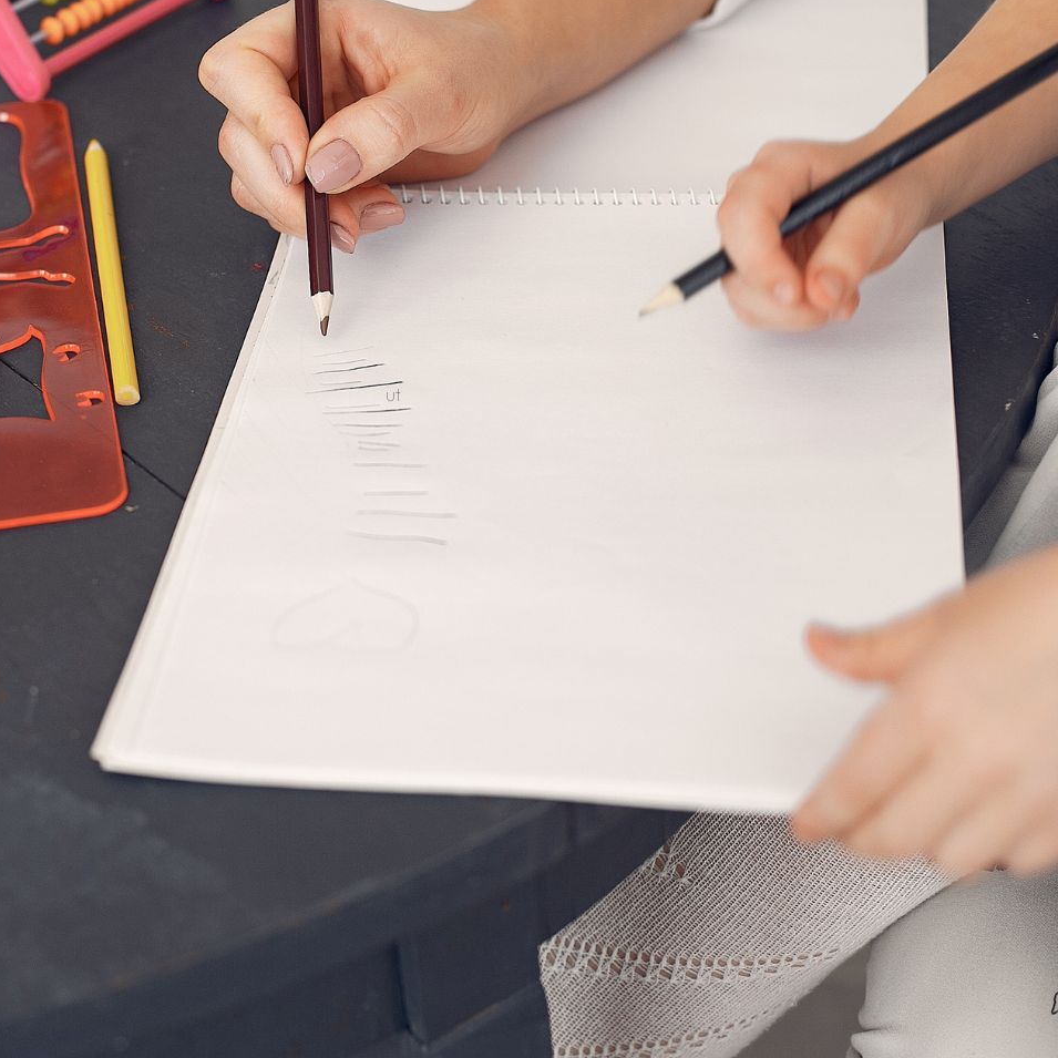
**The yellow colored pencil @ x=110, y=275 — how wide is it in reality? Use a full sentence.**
For the yellow colored pencil @ x=110, y=275, the width is 0.7cm.

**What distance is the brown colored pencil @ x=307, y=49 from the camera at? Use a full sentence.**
The picture puts the brown colored pencil @ x=307, y=49 at a depth of 75.5cm.

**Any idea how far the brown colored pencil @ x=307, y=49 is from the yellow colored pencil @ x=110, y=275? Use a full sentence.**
The estimated distance from the yellow colored pencil @ x=110, y=275 to the brown colored pencil @ x=307, y=49 is 9.8cm.

